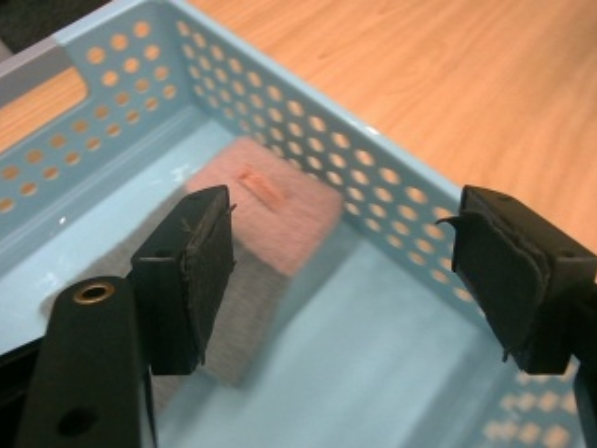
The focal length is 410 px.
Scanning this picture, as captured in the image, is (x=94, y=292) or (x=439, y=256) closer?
(x=94, y=292)

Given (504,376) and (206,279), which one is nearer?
(206,279)

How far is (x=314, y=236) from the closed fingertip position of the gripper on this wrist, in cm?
10.5

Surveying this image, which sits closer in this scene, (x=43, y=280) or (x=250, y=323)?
(x=250, y=323)

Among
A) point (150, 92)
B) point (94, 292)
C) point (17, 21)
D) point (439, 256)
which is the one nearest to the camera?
point (94, 292)

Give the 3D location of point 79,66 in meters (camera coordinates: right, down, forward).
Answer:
(-0.118, -0.085, 0.223)

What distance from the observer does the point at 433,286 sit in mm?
222

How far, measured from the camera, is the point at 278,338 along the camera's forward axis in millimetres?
222

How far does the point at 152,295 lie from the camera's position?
76mm

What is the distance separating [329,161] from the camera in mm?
216

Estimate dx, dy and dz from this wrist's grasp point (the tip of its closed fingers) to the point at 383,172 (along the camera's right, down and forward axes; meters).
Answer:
(0.030, -0.019, 0.081)

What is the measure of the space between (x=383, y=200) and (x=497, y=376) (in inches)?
4.33

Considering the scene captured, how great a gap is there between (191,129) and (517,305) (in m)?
0.257

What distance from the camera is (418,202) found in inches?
7.20

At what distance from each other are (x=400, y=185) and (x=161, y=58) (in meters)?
0.170

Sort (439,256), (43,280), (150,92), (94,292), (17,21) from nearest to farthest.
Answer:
1. (94,292)
2. (439,256)
3. (43,280)
4. (150,92)
5. (17,21)

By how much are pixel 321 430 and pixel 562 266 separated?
0.546ft

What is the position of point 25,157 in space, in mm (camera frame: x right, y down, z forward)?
(-152, -37, 231)

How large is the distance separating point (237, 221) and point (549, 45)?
29.9cm

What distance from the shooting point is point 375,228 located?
0.227 m

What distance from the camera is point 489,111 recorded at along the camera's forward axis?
293 millimetres

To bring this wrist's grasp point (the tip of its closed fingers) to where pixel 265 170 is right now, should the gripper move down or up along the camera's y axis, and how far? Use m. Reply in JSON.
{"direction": "up", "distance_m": 0.025}

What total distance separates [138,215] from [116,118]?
0.205 feet

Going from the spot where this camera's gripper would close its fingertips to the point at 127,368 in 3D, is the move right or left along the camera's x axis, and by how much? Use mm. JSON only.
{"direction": "left", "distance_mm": 33}

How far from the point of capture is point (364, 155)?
19.2cm

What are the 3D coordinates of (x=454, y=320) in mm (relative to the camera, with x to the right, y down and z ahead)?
(87, 54, 222)

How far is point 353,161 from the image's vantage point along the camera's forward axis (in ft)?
0.656
